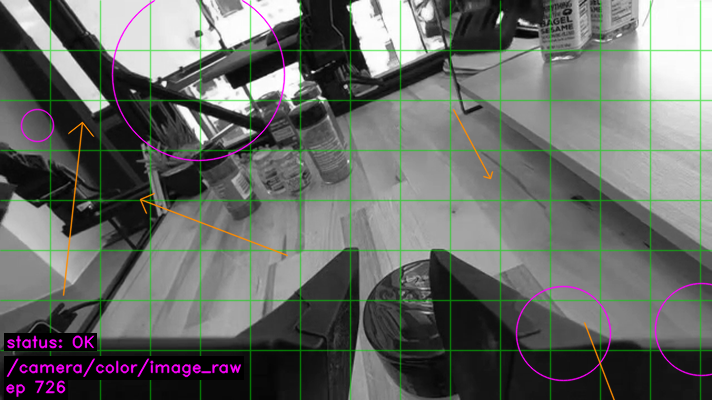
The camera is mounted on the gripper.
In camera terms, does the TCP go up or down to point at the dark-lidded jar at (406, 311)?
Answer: Down
